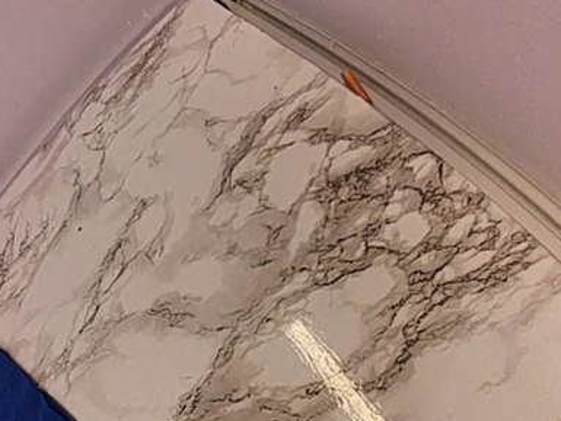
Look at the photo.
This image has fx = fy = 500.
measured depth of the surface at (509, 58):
0.248 meters
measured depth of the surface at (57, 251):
0.436 meters
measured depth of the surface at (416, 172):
0.326 meters
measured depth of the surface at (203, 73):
0.444 meters
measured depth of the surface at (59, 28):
0.469 meters
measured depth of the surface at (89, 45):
0.503 meters
